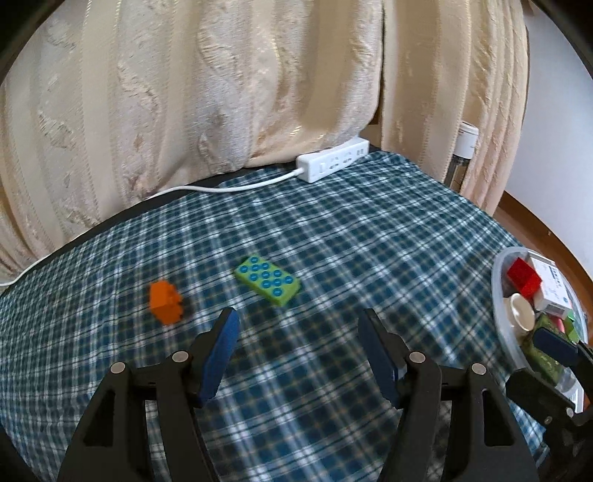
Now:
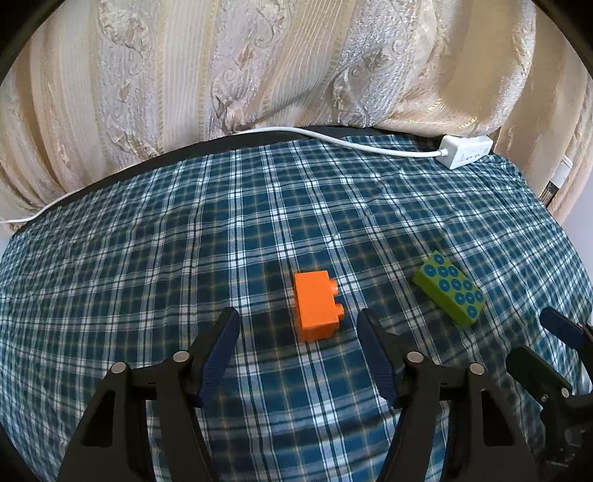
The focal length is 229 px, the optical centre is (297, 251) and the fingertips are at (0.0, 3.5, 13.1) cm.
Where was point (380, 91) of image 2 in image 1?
[231, 141]
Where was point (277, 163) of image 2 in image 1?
[168, 218]
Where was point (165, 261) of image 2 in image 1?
[103, 294]
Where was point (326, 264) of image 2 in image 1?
[183, 279]
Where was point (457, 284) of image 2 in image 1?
[266, 275]
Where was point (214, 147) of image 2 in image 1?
[132, 212]
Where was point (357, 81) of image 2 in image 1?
[213, 139]
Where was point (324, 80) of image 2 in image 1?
[190, 146]
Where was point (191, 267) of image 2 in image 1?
[116, 294]
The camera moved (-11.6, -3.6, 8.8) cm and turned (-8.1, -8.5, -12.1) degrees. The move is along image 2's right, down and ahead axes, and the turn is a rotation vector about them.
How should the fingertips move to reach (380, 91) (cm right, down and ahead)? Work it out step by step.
Match in image 1: (231, 141)
Lens distortion: too large to triangulate
Depth by eye: about 21.8 cm
Right of the camera: about 10.3 cm
Down from the camera: about -19.8 cm
From the fingertips = (right, down, depth) - fingertips = (10.3, -19.8, 21.8) - (0.0, 3.5, 13.1) = (10.3, -23.3, 8.7) cm
If I closed now, would that point be between the fingertips? no
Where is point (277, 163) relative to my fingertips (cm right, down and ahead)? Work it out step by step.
Match in image 1: (168, 218)
Lens distortion: too large to triangulate
Depth by eye: about 25.0 cm
Right of the camera: about -2.3 cm
Down from the camera: about -10.1 cm
From the fingertips = (right, down, depth) - fingertips = (-2.3, -10.1, 25.0) - (0.0, 3.5, 13.1) = (-2.3, -13.6, 11.9) cm
If I closed now, would that point be between the fingertips? no
